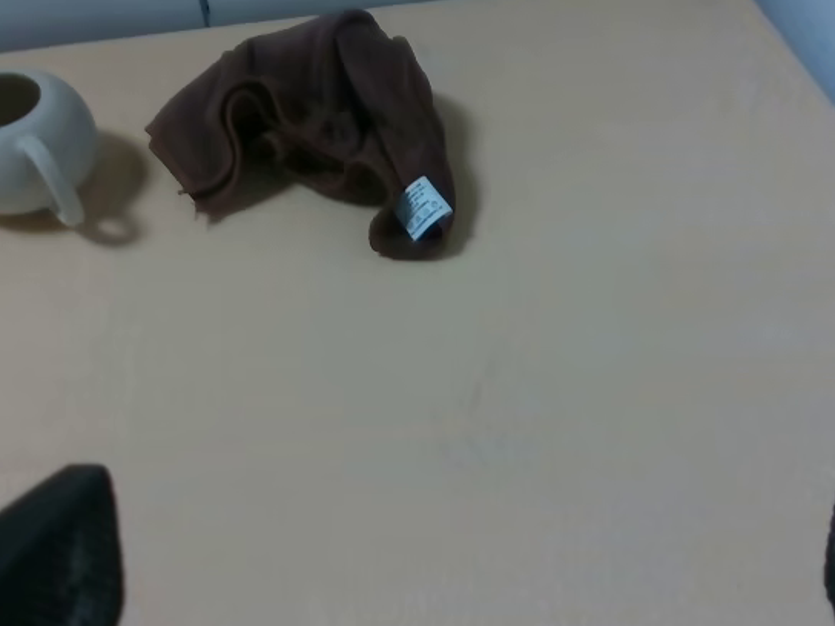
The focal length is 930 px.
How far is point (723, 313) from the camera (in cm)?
48.2
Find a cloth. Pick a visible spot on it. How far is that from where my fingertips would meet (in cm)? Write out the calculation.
Where the fingertips would meet: at (464, 517), depth ≈ 12.0 cm
Cloth: at (312, 123), depth ≈ 52.3 cm
Ahead = object depth − fingertip depth = 52.3 − 12.0 = 40.3 cm
Right of the fingertips ≈ -7.7 cm
Down from the fingertips ≈ -12.0 cm
Distance = √(ahead² + right² + down²) = √(40.3² + (-7.7)² + (-12.0)²) = 42.7 cm
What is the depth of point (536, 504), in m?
0.41
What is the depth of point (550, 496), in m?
0.41
